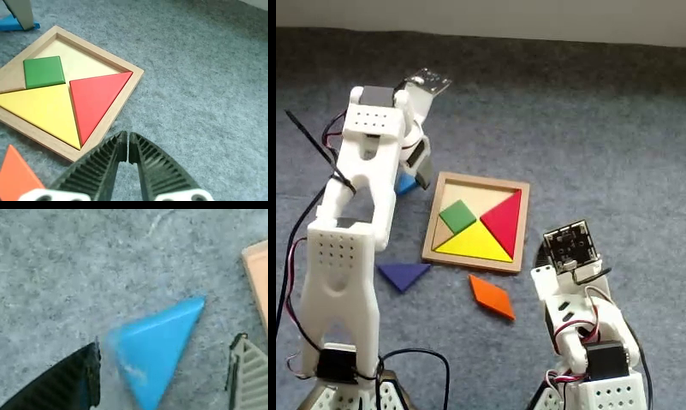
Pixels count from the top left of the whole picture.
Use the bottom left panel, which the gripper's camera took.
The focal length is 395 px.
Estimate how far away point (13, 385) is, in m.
0.148
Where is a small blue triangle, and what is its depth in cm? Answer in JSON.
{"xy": [152, 351], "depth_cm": 13.4}
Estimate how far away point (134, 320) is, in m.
0.137
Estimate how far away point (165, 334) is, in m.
0.131
